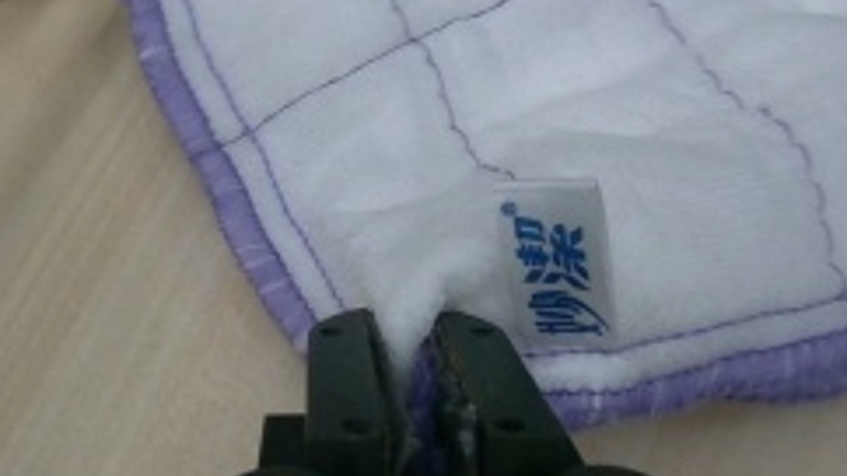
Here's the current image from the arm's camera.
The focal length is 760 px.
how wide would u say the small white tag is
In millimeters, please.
14 millimetres

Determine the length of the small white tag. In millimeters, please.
23 millimetres

